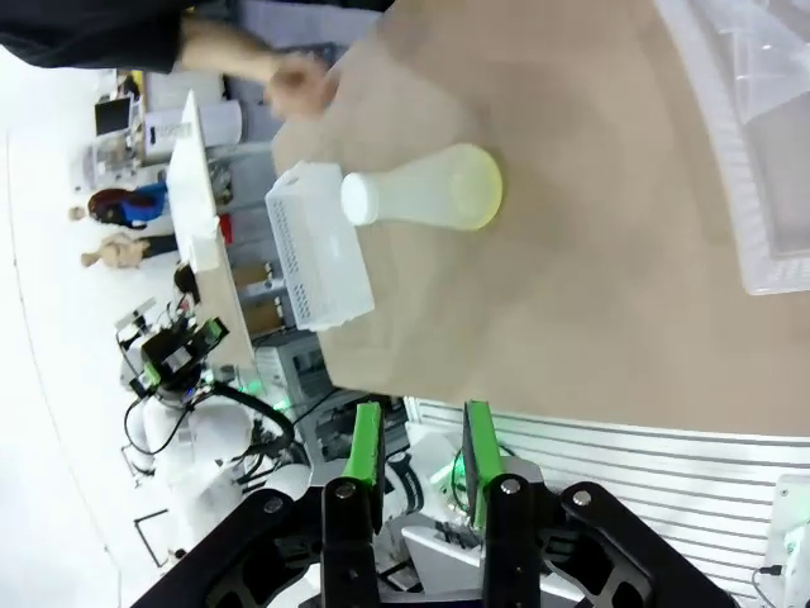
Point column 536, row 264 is 0 inches above the tabletop.
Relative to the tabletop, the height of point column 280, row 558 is 15 inches.
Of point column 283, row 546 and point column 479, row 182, point column 479, row 182 is lower.
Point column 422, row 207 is 4 inches above the tabletop.
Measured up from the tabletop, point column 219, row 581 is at 16 inches.
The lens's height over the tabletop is 16 inches.
